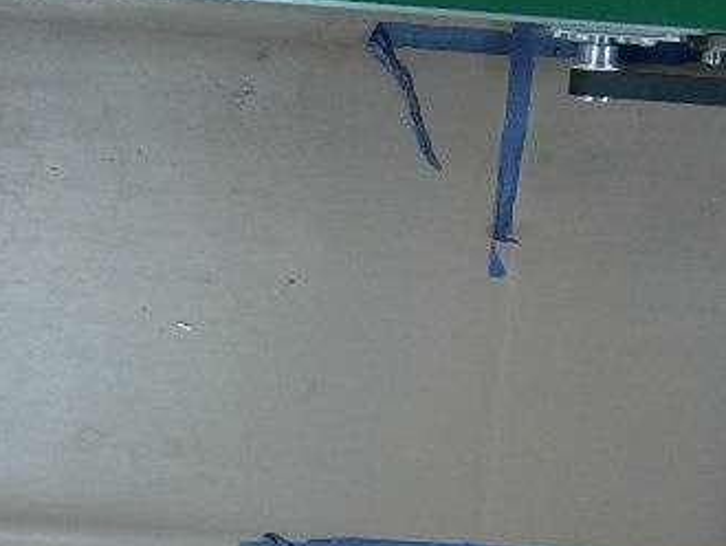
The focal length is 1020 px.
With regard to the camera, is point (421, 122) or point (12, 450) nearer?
point (421, 122)

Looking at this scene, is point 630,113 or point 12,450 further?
point 12,450

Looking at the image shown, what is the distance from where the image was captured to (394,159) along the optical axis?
1.473ft

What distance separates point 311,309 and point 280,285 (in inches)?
0.69

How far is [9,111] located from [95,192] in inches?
1.92

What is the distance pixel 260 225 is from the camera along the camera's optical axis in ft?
1.50

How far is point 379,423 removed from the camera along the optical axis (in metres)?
0.47

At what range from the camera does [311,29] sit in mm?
439

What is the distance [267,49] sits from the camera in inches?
17.37

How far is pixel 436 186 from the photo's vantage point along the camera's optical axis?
1.479 feet

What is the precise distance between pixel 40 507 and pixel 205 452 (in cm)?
8.4

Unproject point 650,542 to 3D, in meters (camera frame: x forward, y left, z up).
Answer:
(0.483, -0.139, -0.130)

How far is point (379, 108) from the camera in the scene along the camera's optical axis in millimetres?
445

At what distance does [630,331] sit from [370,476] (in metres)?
0.14

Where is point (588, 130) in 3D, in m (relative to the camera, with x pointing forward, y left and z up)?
(0.443, -0.098, 0.062)

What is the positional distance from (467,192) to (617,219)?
0.222 ft

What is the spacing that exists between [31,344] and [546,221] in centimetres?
23.9

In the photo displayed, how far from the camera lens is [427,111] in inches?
17.49

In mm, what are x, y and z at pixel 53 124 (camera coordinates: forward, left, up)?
(452, 132, 64)

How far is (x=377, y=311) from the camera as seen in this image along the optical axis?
46.4cm
